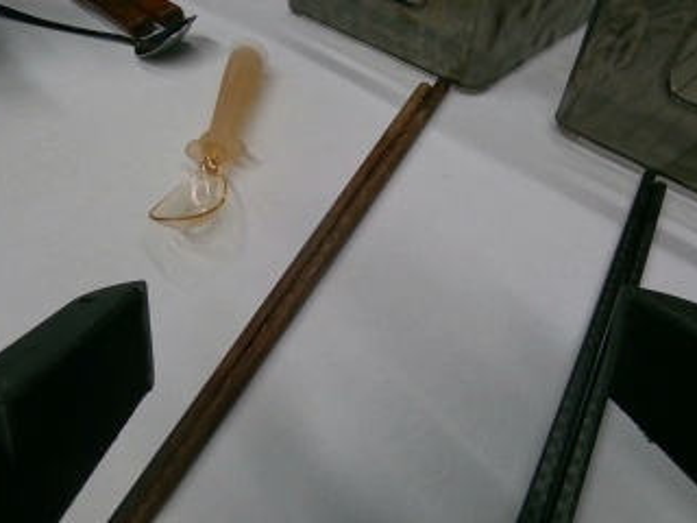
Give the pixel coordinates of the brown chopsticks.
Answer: <303, 295>
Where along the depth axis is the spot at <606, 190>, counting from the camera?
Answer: Approximately 190 millimetres.
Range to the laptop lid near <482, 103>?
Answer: I can't find the laptop lid in this picture.
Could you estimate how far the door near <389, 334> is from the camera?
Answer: I can't see the door here.
